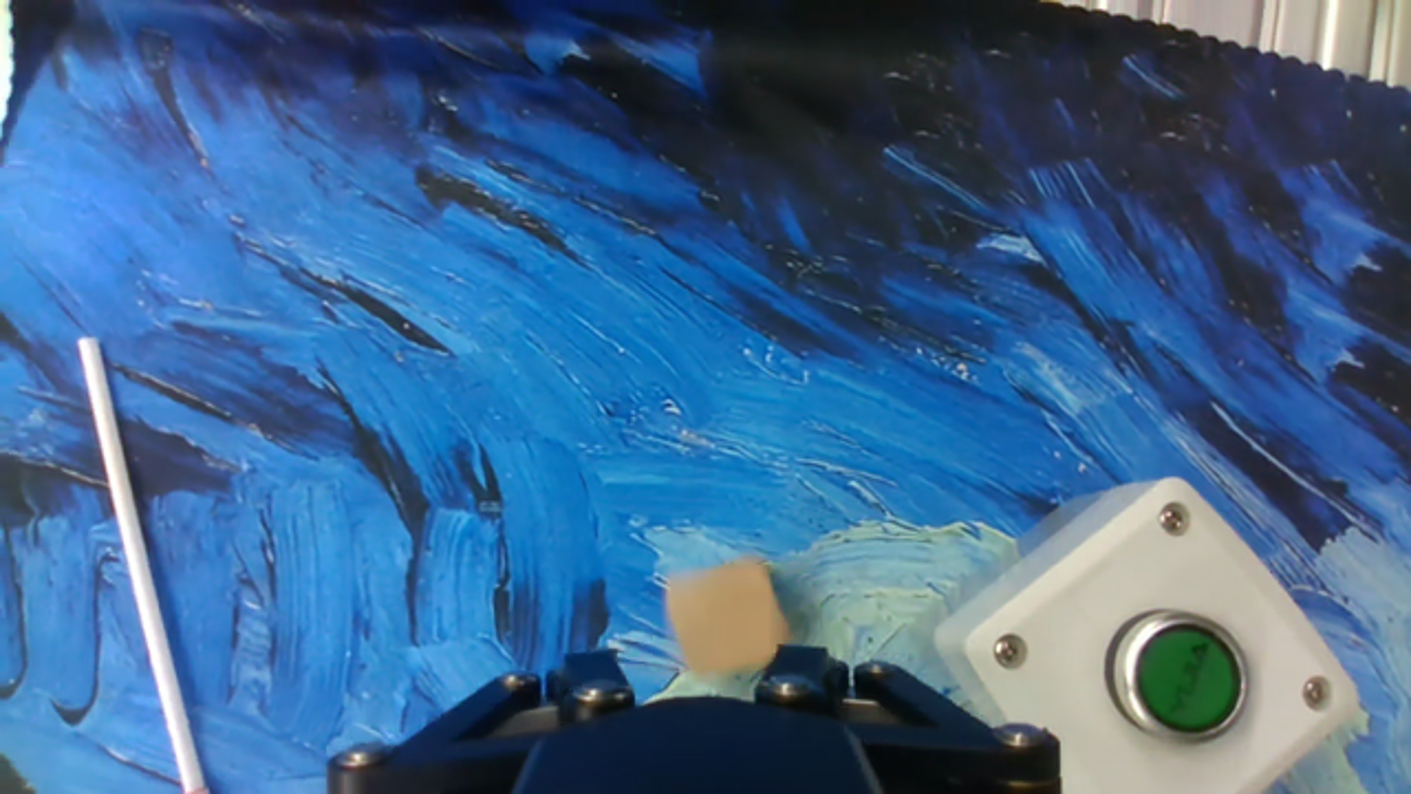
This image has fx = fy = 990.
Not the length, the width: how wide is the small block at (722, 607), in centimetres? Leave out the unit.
3.0
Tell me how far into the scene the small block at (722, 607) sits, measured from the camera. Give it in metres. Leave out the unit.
0.273
